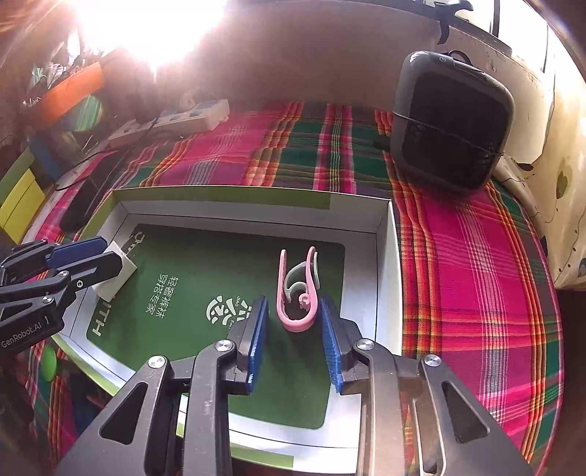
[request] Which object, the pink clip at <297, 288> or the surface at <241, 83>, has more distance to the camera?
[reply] surface at <241, 83>
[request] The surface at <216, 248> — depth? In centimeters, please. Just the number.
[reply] 15.9
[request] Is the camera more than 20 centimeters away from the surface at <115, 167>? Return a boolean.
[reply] true
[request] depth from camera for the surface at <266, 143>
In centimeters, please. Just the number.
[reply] 24.7
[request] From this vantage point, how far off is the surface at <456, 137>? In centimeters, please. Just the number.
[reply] 14.4
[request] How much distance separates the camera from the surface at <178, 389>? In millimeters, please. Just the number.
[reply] 63
